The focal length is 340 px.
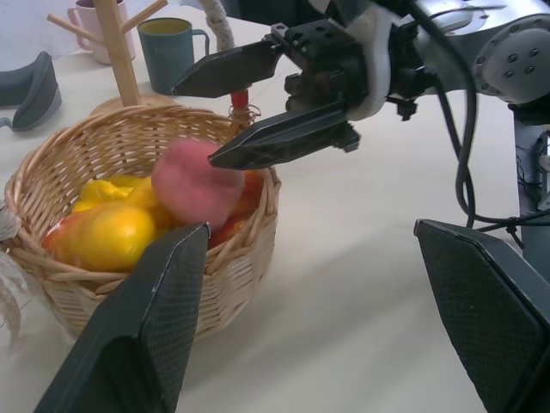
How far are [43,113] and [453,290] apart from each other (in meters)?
0.573

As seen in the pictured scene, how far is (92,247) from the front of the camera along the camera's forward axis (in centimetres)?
20.6

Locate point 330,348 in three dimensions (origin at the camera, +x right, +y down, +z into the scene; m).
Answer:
(0.045, 0.111, 0.269)

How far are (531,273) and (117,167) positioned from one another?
34.3cm

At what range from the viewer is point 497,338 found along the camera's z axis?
0.066 m

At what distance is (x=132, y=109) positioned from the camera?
1.016ft

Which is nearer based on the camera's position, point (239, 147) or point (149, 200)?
point (239, 147)

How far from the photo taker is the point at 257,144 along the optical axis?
6.30 inches

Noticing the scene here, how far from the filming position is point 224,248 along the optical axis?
0.731 ft

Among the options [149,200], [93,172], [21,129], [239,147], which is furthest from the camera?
[21,129]

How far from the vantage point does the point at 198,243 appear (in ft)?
0.299

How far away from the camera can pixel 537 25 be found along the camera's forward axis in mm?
202

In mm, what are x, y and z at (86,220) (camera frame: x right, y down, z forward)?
(-121, 8, 219)

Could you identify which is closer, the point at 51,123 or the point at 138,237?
the point at 138,237

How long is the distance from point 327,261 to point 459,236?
25.0 centimetres

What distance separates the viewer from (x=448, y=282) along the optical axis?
0.084m

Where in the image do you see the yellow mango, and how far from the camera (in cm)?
(106,233), 20.6 cm

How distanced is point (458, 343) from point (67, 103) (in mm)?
622

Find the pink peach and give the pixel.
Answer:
(196,182)
